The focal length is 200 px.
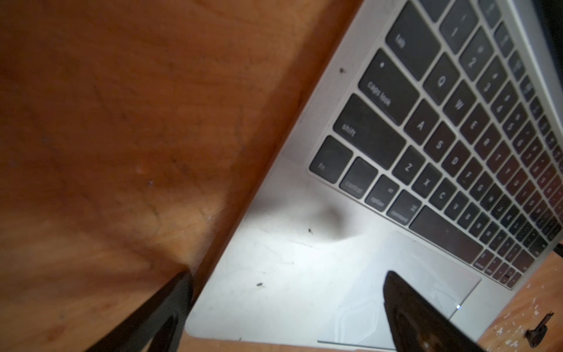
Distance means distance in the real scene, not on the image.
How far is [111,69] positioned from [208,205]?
5.3 centimetres

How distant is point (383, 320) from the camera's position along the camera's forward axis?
0.490 ft

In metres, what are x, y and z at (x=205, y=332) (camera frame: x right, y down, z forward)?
(-0.041, 0.079, 0.102)

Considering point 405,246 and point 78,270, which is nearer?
point 78,270

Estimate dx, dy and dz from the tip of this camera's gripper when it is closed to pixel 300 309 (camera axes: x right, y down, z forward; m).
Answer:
(0.009, 0.027, 0.023)

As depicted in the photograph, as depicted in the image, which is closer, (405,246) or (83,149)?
(83,149)

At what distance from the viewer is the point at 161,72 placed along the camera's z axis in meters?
0.065

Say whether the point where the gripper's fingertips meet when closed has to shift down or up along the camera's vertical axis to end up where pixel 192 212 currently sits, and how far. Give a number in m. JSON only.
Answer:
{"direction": "up", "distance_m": 0.034}

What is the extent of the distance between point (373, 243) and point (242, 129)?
9.9 centimetres

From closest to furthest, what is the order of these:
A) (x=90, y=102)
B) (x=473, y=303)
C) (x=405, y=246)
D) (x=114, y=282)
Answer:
(x=90, y=102), (x=114, y=282), (x=405, y=246), (x=473, y=303)

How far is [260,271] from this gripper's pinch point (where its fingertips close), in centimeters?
1.4

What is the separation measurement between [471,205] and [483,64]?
8.8 centimetres

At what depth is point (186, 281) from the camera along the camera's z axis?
8.9 centimetres

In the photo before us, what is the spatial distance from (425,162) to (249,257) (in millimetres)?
106

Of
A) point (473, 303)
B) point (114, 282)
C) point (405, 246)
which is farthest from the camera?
point (473, 303)

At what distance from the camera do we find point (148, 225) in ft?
0.261

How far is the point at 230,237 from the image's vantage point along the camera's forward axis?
9.1 centimetres

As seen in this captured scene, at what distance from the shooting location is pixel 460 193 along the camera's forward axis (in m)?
0.128

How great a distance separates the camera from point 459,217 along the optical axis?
137mm

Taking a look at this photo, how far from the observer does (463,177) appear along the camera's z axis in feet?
0.405

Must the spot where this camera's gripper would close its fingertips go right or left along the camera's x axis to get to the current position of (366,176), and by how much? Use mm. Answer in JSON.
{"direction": "right", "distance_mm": 42}

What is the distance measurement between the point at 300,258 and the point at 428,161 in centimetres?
8.7

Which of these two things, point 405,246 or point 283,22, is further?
point 405,246

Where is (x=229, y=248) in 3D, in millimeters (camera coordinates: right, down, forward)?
(-26, 34, 91)

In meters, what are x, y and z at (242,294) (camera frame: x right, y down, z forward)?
(-0.022, 0.060, 0.102)

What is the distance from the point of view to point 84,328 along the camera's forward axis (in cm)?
8.5

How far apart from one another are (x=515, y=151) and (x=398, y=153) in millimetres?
101
